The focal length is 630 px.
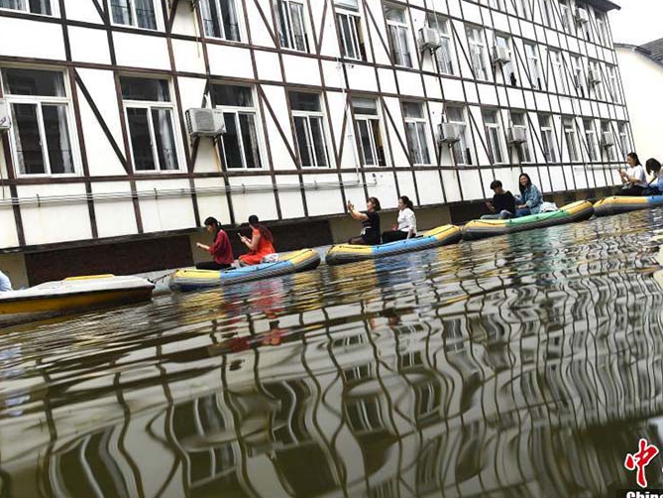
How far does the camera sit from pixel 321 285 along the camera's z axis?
285 inches

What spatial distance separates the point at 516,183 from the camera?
70.3 ft

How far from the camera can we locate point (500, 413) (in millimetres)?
1334

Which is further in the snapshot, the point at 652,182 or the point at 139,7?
the point at 652,182

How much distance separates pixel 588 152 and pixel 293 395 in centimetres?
2724

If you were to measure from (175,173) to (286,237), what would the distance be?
11.0ft

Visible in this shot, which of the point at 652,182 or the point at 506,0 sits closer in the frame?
the point at 652,182

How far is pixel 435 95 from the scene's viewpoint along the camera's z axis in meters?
19.3

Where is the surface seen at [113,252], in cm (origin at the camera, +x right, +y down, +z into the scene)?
(-431, 7, 1260)

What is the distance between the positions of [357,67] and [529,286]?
573 inches

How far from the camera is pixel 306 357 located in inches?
96.4

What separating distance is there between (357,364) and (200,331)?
89.0 inches

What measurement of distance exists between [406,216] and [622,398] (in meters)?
12.9

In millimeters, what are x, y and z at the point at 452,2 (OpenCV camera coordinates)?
(4124, -8403, 21033)

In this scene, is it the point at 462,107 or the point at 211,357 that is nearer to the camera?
the point at 211,357

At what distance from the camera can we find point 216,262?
12106 mm

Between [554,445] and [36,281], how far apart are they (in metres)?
12.2

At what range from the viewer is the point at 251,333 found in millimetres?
3572

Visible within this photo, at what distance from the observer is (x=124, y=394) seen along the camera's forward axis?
2.33 meters

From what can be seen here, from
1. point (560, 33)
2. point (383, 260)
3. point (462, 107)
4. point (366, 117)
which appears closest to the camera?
point (383, 260)

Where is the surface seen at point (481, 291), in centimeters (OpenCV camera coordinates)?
(91, 26, 378)

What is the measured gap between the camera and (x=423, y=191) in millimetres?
18105

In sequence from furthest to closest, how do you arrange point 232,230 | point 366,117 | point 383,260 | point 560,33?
point 560,33, point 366,117, point 232,230, point 383,260
